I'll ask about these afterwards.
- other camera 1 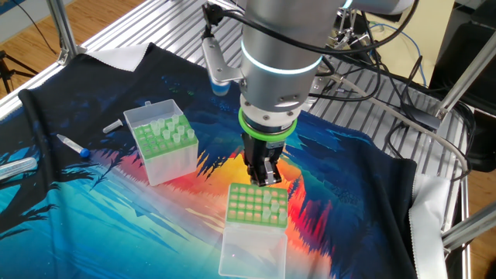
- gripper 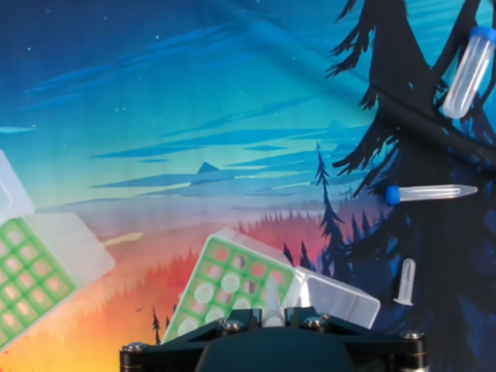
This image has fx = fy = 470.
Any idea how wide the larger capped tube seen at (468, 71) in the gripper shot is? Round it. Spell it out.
Three centimetres
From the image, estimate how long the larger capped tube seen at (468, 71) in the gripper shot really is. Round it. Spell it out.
Eleven centimetres
